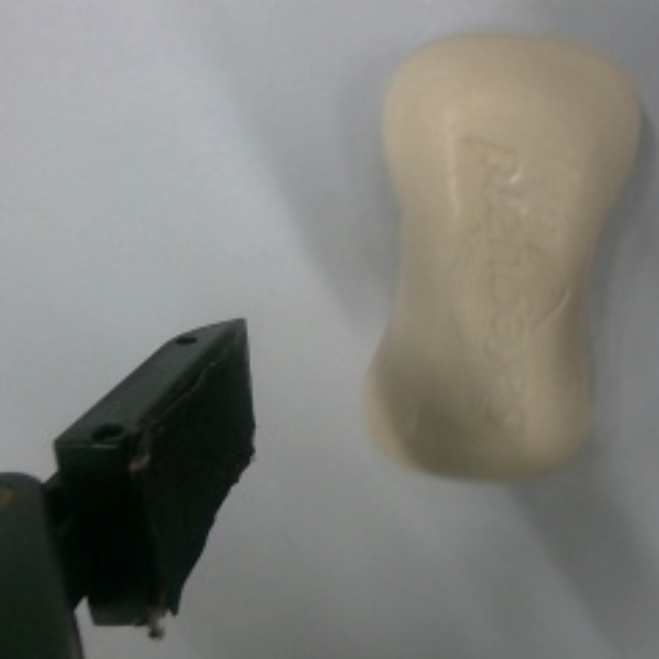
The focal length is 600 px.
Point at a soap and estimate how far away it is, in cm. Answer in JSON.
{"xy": [512, 108], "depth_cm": 10.8}
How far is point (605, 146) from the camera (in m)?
0.11
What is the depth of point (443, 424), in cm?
12.5
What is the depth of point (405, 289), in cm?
12.4
